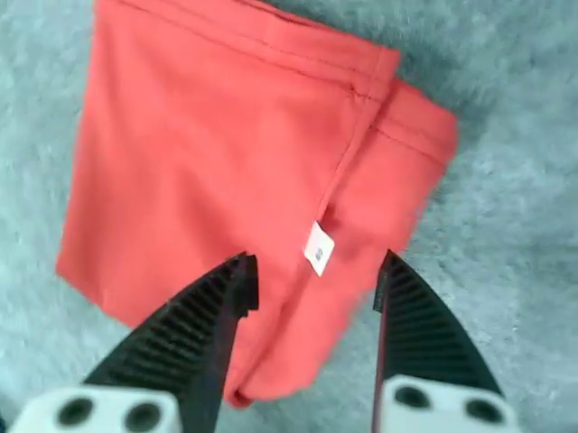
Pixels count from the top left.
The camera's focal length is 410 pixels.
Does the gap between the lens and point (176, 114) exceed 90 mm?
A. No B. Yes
B.
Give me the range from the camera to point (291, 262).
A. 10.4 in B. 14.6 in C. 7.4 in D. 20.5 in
C.
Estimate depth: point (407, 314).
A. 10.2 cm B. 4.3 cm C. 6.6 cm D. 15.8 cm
A.
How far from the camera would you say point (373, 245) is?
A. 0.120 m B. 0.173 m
B.
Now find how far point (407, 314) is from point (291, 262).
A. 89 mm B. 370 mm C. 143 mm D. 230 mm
A.
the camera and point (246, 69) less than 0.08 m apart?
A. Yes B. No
B.
